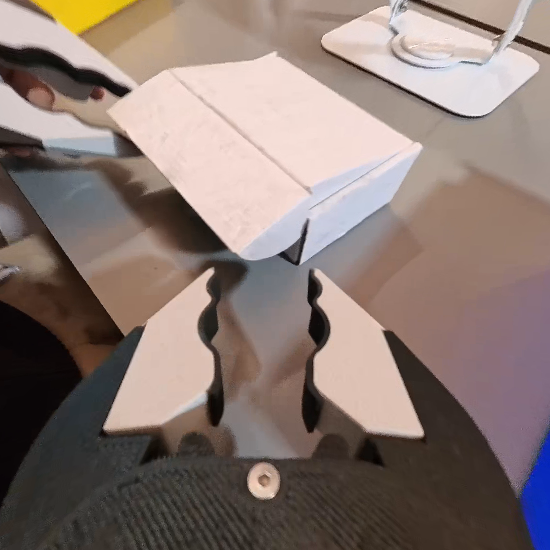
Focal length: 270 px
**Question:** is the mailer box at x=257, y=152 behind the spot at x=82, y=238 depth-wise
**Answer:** No

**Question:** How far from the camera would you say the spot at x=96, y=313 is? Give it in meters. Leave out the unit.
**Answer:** 0.280

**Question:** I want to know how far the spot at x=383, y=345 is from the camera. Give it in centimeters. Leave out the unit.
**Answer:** 8.5

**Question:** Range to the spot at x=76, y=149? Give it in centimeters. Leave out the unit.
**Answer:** 19.0

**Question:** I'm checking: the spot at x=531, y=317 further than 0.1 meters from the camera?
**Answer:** Yes

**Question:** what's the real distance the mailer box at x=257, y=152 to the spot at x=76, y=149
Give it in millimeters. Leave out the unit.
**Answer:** 132

